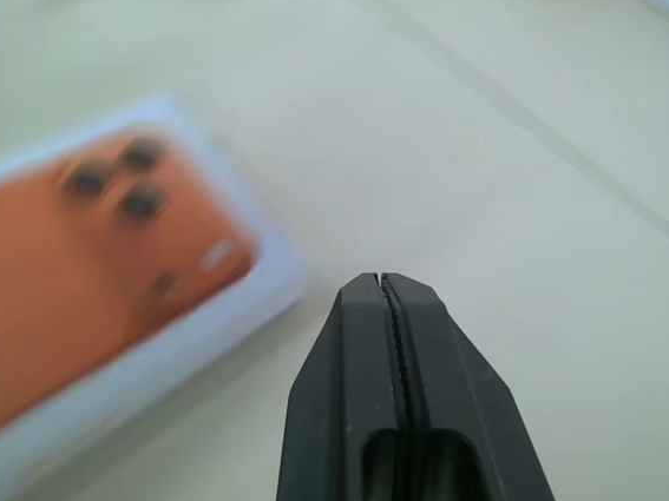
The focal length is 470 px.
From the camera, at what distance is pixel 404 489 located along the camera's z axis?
64 millimetres

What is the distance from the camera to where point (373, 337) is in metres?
0.07

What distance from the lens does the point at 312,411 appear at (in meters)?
0.06

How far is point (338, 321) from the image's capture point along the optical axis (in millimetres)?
76

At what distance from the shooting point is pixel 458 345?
7.0 centimetres

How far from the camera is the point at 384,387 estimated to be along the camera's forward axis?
0.06 m

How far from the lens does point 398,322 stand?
7.3cm

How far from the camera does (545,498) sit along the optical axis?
0.179ft

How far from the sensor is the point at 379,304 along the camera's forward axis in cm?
7.7
